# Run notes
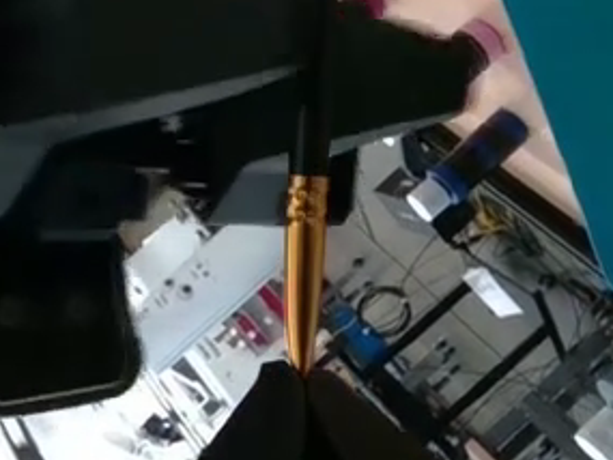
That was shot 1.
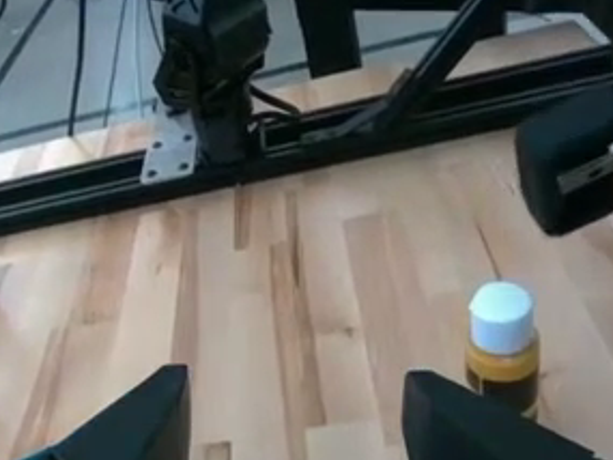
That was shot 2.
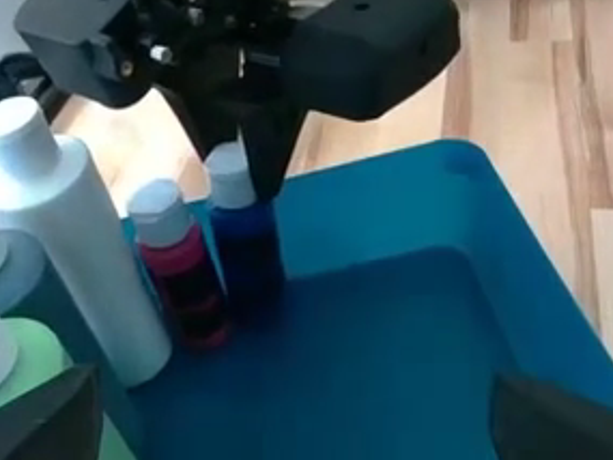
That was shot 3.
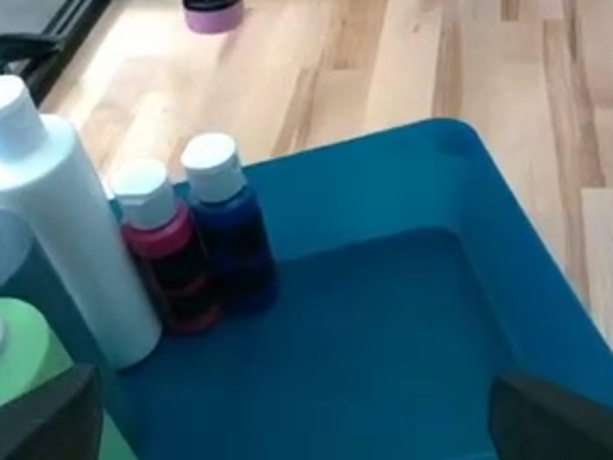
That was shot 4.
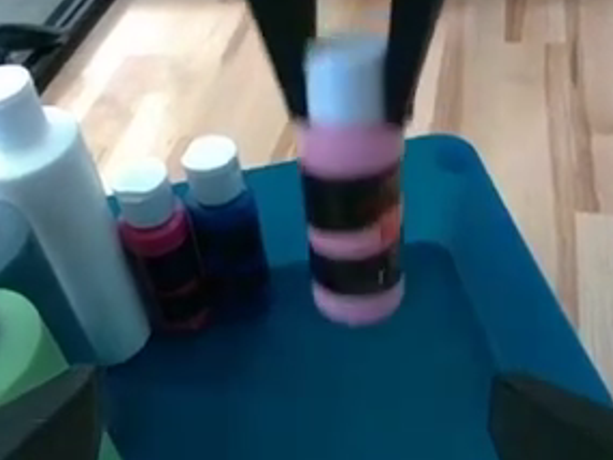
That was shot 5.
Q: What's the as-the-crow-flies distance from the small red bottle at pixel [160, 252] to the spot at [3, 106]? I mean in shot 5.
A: 103 mm
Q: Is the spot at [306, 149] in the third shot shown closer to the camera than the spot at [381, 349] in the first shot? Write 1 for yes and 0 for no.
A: 1
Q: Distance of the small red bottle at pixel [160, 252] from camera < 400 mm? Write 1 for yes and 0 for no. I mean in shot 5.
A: 1
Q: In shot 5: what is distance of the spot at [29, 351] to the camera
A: 204 mm
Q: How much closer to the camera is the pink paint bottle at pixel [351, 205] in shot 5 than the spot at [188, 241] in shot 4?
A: 107 mm
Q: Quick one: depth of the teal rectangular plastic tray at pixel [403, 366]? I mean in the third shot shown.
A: 355 mm
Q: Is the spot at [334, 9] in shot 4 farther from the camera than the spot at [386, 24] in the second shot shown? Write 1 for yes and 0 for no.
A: 0
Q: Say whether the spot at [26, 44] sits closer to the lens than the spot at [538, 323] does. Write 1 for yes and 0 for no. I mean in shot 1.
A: 1
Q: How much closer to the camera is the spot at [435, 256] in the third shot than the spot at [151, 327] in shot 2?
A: 89 mm
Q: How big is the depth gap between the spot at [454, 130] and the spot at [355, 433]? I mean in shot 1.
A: 581 mm
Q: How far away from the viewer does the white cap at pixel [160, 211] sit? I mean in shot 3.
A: 313 mm
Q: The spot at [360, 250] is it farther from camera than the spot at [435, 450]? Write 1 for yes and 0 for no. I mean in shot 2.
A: 1
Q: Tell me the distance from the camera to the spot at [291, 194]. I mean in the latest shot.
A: 376 mm
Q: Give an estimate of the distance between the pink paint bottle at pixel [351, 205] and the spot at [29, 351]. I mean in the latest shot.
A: 111 mm
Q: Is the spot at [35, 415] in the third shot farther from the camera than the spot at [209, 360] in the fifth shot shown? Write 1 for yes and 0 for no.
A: 0
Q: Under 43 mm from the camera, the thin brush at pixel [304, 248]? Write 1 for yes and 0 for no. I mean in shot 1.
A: 0
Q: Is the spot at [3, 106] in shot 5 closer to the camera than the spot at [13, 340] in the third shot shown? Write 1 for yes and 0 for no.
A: 0
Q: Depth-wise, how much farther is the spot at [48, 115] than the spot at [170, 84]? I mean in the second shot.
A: 2536 mm
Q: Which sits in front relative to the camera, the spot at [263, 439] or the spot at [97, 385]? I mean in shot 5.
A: the spot at [97, 385]
